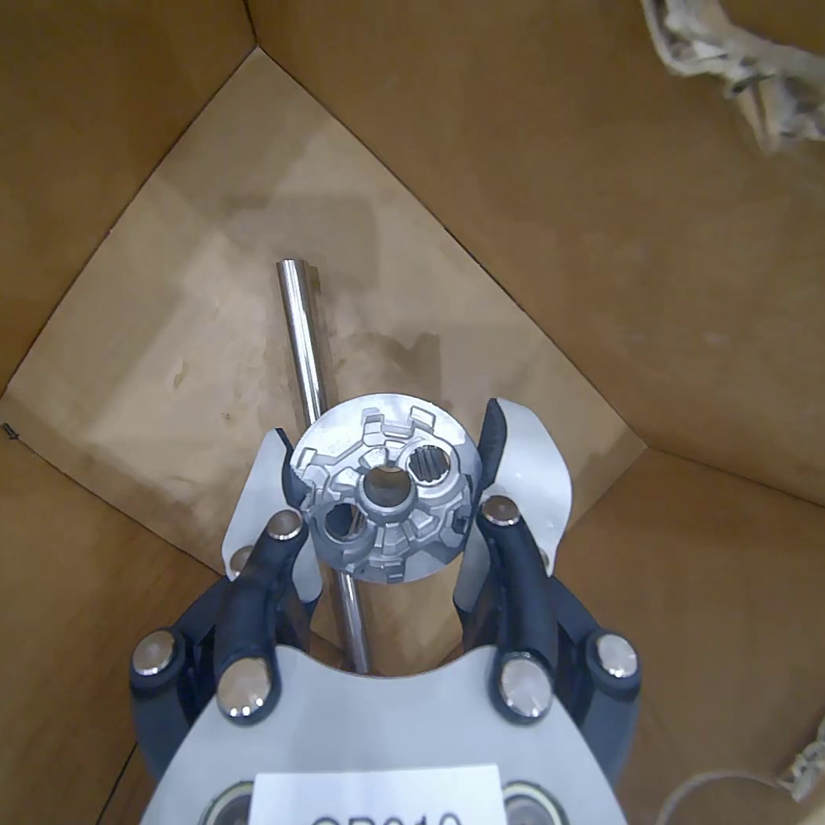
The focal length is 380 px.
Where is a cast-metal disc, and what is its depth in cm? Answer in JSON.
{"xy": [380, 501], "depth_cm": 10.9}
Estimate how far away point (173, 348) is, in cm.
18.2
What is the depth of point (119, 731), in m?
0.119
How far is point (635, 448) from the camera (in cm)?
22.1
